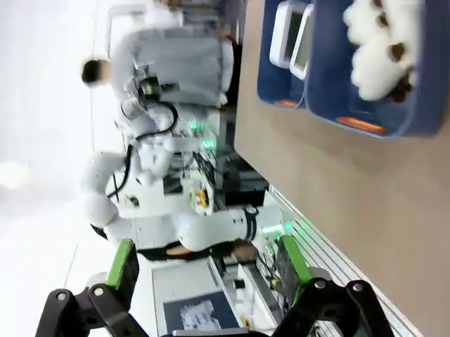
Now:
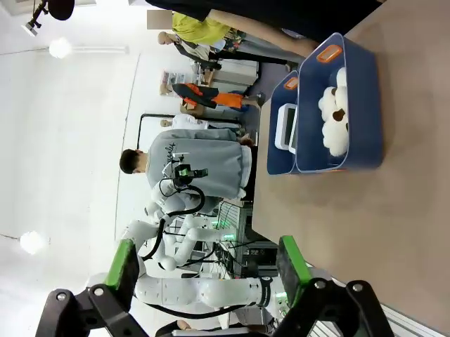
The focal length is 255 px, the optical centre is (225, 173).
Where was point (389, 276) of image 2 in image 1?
[414, 284]
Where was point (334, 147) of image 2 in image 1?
[367, 88]
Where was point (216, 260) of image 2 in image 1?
[196, 167]
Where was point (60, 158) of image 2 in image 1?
[28, 78]
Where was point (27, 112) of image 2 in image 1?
out of view
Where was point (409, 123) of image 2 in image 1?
out of view
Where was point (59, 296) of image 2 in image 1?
on the gripper
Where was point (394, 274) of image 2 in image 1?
[420, 285]
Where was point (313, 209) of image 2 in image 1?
[318, 154]
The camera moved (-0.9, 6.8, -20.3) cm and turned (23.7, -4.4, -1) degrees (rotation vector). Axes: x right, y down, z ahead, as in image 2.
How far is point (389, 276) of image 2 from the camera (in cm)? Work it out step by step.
Match in image 1: (414, 284)
Lens distortion: too large to triangulate
Depth ≈ 36.0 cm
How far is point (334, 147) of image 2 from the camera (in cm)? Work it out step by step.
Match in image 1: (367, 88)
Lens distortion: too large to triangulate
Depth ≈ 49.8 cm
